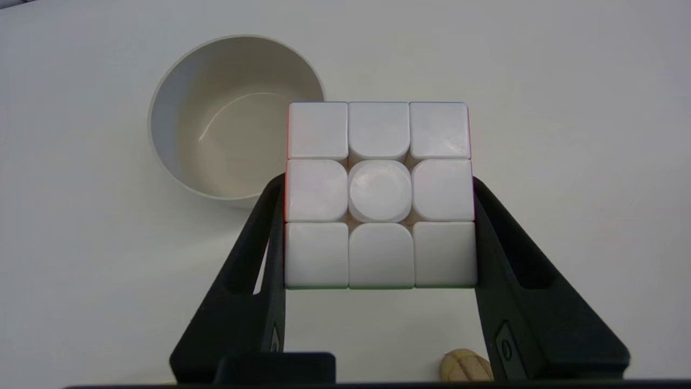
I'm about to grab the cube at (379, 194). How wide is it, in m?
0.020 metres
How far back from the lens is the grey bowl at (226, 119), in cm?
27.8 centimetres
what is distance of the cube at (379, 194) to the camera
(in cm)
10.8 centimetres
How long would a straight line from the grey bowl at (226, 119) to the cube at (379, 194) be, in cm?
21.0 centimetres
